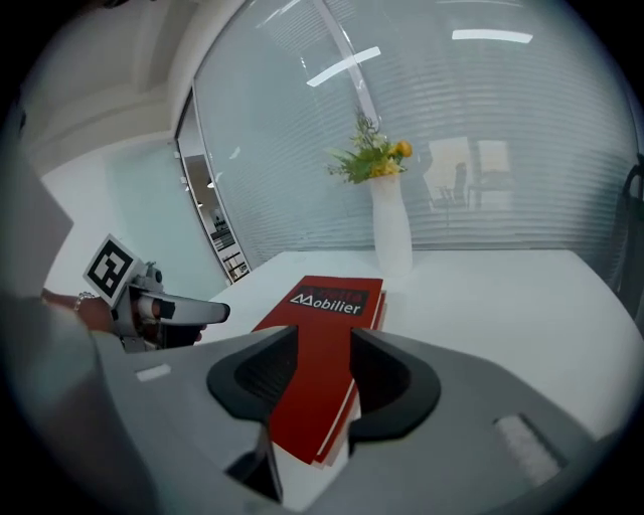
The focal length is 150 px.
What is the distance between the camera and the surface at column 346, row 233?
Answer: 556 mm
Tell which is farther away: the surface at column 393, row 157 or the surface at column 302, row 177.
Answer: the surface at column 302, row 177
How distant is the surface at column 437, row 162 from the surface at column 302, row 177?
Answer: 448 mm
